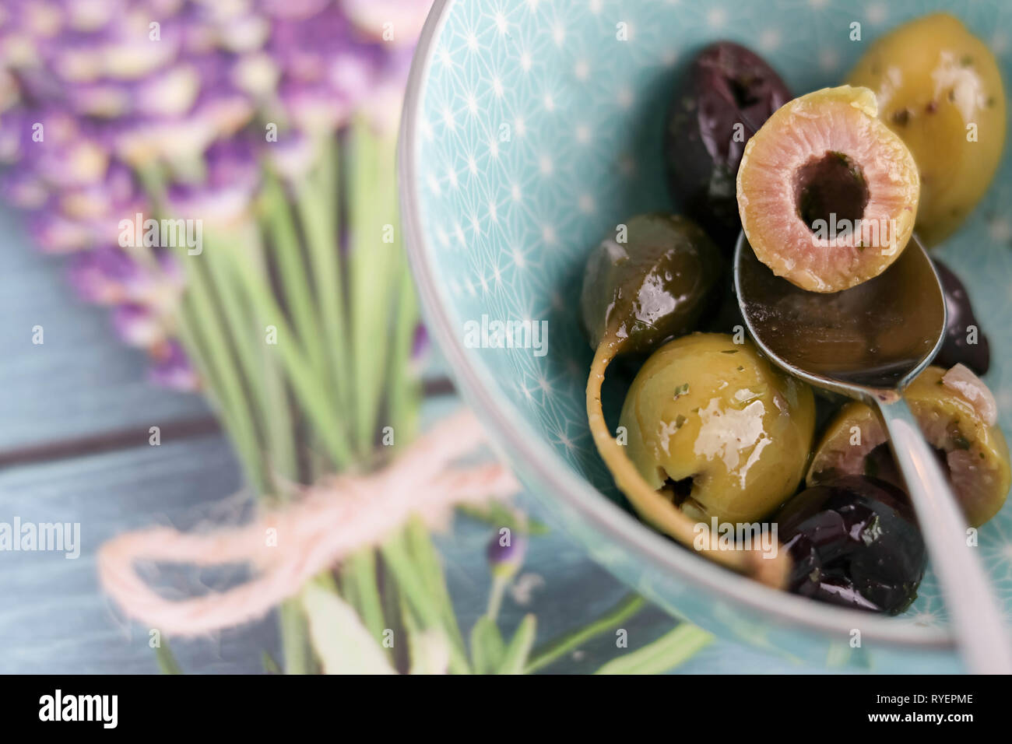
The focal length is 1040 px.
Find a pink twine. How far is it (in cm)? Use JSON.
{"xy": [302, 532], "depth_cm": 14.1}
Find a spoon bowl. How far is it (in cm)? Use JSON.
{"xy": [846, 323], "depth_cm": 12.2}
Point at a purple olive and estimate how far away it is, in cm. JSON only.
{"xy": [717, 133], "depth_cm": 12.4}
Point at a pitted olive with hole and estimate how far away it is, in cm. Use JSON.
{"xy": [827, 191], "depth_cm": 11.6}
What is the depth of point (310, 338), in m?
0.150
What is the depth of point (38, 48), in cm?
15.8
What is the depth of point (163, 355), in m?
0.152
